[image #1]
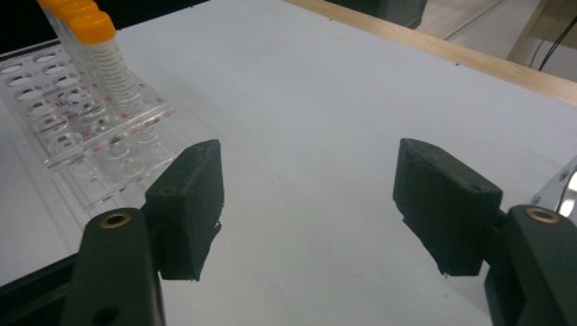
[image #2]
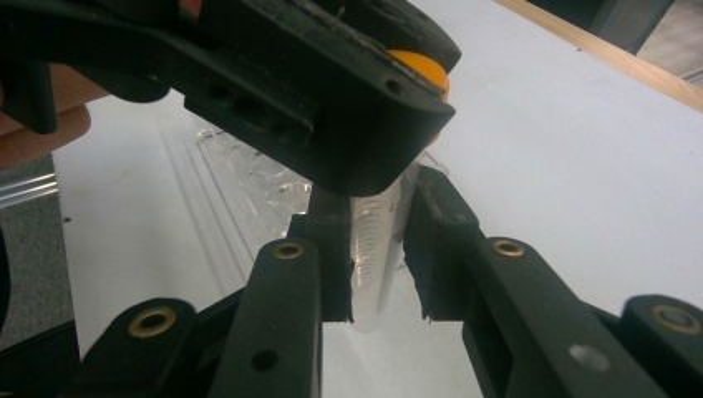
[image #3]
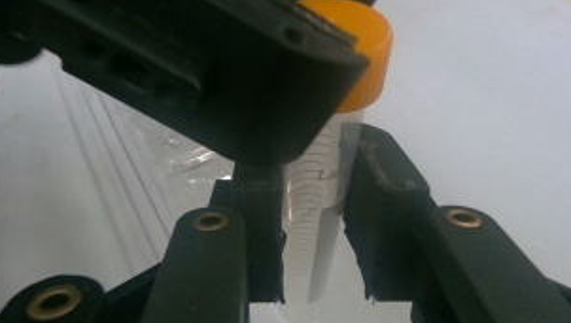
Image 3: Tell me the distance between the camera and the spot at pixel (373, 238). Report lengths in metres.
It's 0.081 m away.
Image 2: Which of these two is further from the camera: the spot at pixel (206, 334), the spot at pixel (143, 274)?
The spot at pixel (143, 274) is more distant.
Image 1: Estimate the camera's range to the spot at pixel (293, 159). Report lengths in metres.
Maybe 0.255 m.
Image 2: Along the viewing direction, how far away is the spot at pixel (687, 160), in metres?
0.280 m or so.
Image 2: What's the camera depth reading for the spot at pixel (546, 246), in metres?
I'd estimate 0.217 m.
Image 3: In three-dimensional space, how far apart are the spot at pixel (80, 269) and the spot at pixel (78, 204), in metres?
My estimate is 0.036 m.
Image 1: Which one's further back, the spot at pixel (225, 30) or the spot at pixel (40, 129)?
That's the spot at pixel (225, 30).
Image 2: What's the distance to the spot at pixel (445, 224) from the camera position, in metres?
It's roughly 0.076 m from the lens.
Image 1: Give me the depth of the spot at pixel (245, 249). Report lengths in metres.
Somewhere near 0.199 m.
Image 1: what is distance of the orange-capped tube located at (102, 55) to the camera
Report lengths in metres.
I'd estimate 0.175 m.
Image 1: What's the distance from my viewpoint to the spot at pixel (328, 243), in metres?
It's about 0.202 m away.
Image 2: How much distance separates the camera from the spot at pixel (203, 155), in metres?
The spot at pixel (203, 155) sits about 0.246 m away.
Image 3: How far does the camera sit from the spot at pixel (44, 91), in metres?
The spot at pixel (44, 91) sits about 0.256 m away.
